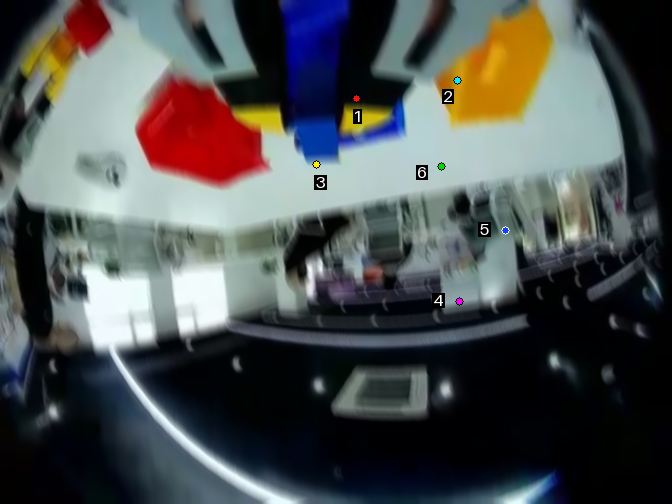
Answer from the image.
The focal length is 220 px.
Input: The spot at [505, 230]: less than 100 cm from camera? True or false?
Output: false
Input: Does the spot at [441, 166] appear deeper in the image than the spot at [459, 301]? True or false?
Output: false
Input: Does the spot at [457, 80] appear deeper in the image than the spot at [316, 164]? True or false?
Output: false
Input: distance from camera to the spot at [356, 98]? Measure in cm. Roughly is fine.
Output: 7 cm
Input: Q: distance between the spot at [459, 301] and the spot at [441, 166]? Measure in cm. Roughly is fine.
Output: 353 cm
